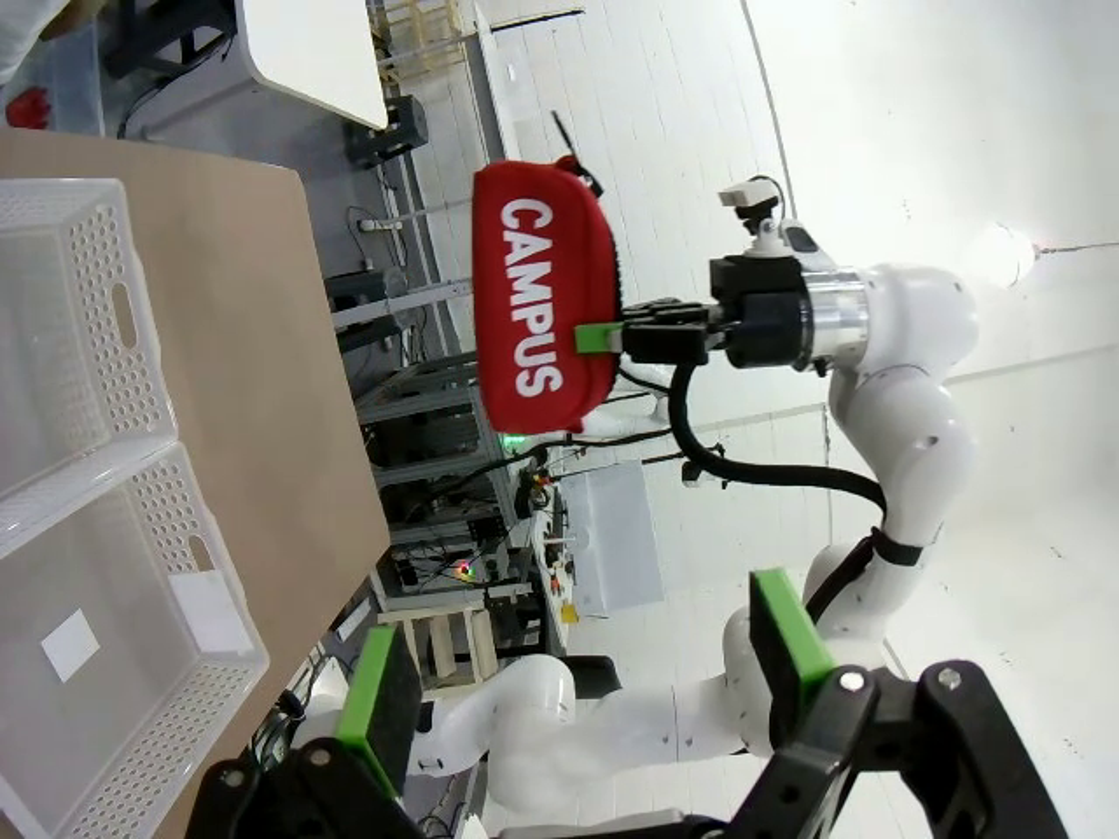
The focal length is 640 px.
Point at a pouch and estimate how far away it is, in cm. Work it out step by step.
Position in the image: (548, 294)
Edge pixels: (539, 164), (553, 430)
Size in pixels = sqrt((553 - 539)**2 + (430 - 164)**2) = 266 px
Real size ~ 20.2 cm
Depth = focal length * real size / size in pixels = 640 * 20.2 / 266 = 48.6 cm
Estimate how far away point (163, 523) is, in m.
0.457
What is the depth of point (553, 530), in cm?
248.3
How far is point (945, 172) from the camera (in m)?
3.579
